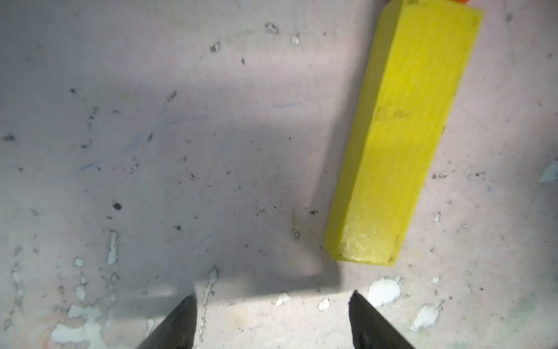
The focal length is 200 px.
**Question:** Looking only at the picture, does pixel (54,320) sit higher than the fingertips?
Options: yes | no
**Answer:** no

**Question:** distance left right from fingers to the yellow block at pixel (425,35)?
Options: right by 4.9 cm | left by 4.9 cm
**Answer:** right by 4.9 cm

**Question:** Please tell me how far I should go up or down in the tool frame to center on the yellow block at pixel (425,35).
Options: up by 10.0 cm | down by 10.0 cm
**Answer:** up by 10.0 cm

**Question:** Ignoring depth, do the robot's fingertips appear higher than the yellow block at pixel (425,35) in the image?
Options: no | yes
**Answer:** no

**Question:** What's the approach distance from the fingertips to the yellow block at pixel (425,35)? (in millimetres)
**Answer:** 14 mm

